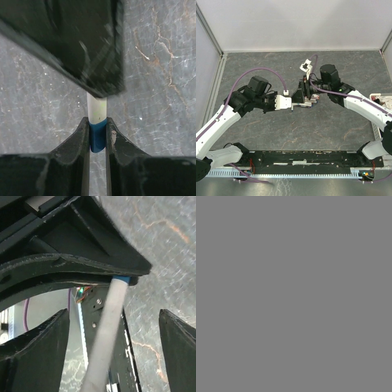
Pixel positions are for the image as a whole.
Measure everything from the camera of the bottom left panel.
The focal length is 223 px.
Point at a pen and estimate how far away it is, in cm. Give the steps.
Pixel: (105, 336)
Edge pixels: (93, 341), (114, 346)
Size in the image = √((114 − 93)² + (346 − 341)²) = 22 px
Real size ≈ 1.4 cm
Distance from the camera = focal length × real size ÷ size in the image = 223 × 1.4 ÷ 22 = 14.2 cm
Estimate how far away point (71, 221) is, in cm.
15.8
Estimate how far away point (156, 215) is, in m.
0.451
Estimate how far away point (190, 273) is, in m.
0.372
